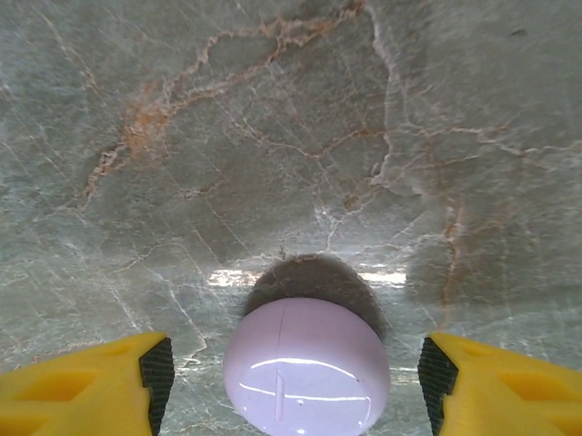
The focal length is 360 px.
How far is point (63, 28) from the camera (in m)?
0.085
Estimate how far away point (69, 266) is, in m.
0.118
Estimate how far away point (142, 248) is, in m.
0.110
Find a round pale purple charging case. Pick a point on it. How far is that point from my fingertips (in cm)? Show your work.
Where the fingertips would meet: pixel (296, 348), depth ≈ 9.3 cm
Round pale purple charging case: pixel (307, 371), depth ≈ 9.0 cm
Ahead = object depth - fingertip depth = 9.0 - 9.3 = -0.3 cm
Right of the fingertips ≈ 0.3 cm
Down from the fingertips ≈ 0.5 cm
Distance = √(ahead² + right² + down²) = √((-0.3)² + 0.3² + 0.5²) = 0.7 cm
